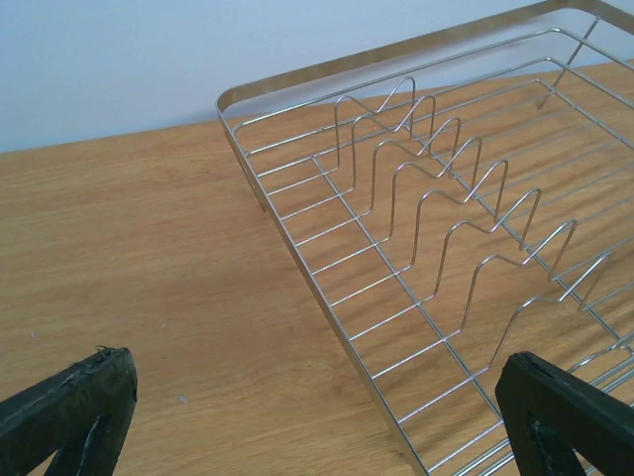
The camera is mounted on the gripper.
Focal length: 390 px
Query: Check the photo: how much farther is the surface at column 359, row 411 than the surface at column 120, row 382?
Result: Estimated 179 mm.
Query: Check the photo: how much farther is the surface at column 506, row 49 than the surface at column 370, row 298?
Result: Estimated 153 mm.
Query: What distance is the surface at column 493, row 99 from the camera at?
Result: Somewhere near 473 mm.
Query: Find the depth of the surface at column 508, row 139.
Result: The surface at column 508, row 139 sits about 430 mm away.
Query: What's the z-distance of the surface at column 507, row 151 from the camera?
Result: Somewhere near 419 mm.
